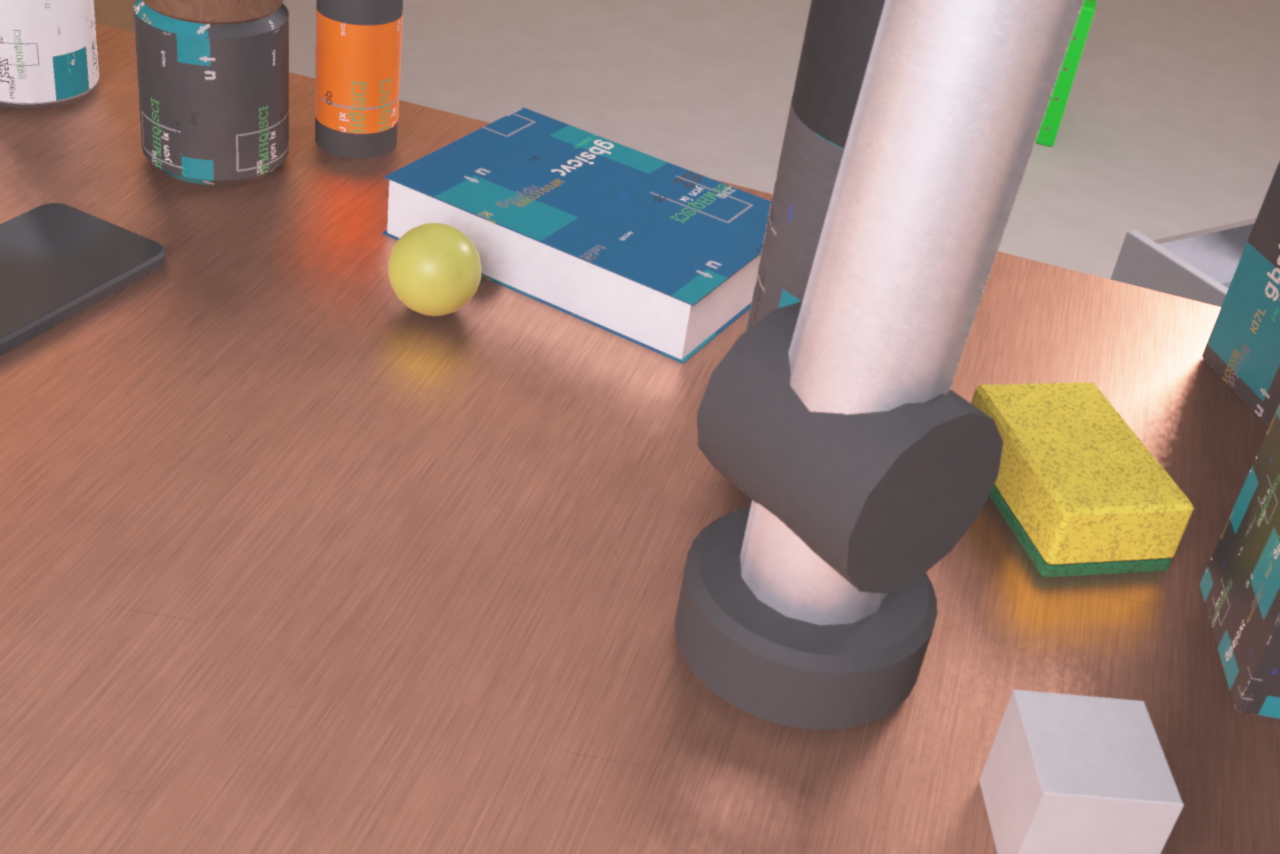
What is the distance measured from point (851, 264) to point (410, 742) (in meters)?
0.21

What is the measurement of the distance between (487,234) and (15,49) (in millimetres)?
289

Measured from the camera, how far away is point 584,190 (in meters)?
0.78

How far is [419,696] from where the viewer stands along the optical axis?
0.53m

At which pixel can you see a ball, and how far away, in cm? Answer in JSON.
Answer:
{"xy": [434, 269], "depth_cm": 69.7}

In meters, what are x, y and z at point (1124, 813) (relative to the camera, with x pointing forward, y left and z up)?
(0.472, -0.147, -0.118)

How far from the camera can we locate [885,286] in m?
0.46

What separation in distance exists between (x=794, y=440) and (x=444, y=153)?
14.50 inches

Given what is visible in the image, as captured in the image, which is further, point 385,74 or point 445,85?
point 445,85

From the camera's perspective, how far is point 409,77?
246.4 centimetres

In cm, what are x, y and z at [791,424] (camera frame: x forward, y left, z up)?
(49.2, -4.8, 0.1)

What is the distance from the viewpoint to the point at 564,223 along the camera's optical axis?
2.456 ft

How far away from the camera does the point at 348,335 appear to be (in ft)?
2.30

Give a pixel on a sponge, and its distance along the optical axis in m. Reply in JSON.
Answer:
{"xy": [1080, 482], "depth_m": 0.620}

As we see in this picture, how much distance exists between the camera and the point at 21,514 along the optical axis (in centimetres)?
57.4

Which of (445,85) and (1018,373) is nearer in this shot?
(1018,373)

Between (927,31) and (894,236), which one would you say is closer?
(927,31)

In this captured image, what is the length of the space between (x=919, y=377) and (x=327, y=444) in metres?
0.27

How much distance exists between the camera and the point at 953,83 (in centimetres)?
42.5
